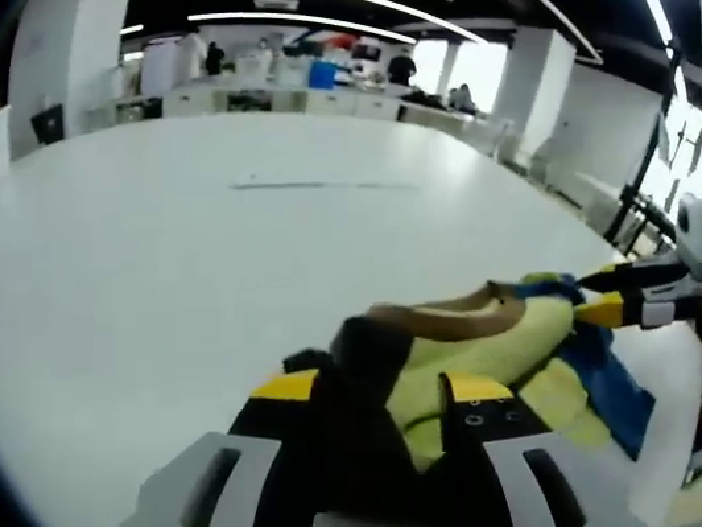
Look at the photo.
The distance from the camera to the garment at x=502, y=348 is fifteen centimetres.
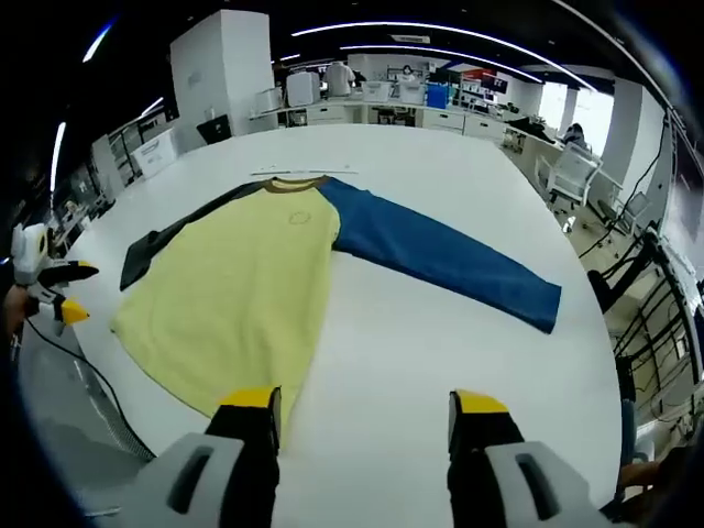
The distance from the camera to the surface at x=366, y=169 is forty-seven centimetres.
